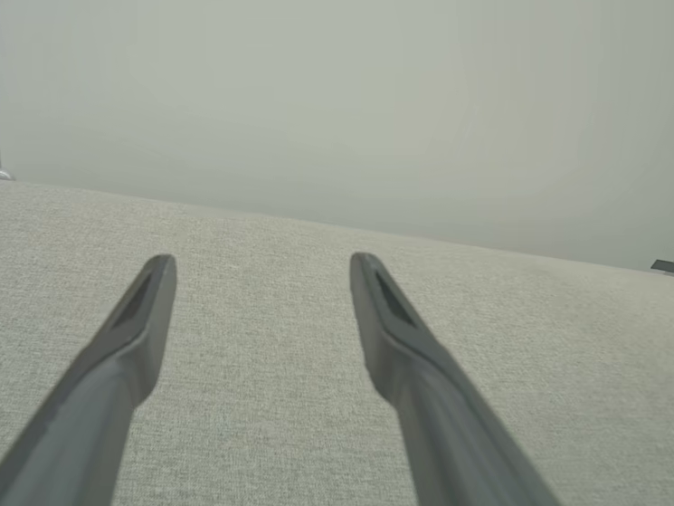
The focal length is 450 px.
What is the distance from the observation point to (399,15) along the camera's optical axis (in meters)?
0.587

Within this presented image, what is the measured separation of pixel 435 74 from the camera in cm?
64.0

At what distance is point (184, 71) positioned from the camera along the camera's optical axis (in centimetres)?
57.1

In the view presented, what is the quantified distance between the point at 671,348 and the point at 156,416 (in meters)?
0.447

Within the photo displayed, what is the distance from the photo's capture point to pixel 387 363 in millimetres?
87

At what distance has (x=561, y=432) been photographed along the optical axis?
0.307 metres

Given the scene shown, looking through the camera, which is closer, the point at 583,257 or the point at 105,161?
the point at 105,161

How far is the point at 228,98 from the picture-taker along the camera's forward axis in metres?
0.604

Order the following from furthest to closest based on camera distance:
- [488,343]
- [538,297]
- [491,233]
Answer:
[491,233], [538,297], [488,343]

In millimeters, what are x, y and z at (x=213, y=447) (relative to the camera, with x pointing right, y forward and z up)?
(-62, 219, -99)

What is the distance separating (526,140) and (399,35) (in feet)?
0.854

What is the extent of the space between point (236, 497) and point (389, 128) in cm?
56.8

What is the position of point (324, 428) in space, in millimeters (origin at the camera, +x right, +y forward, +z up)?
(-7, 250, -97)

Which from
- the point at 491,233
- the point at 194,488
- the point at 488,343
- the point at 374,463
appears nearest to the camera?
the point at 194,488

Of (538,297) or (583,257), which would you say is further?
(583,257)

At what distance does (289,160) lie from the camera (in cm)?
67.3

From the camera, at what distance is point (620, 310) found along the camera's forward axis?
48.9 centimetres

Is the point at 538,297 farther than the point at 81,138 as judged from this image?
No

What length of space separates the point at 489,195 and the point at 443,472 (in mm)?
742

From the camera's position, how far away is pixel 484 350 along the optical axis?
35.2 cm

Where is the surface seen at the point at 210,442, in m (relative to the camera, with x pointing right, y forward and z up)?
(-0.064, 0.220, -0.097)

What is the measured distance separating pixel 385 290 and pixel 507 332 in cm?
31.6

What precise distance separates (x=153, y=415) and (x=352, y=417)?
11.2cm
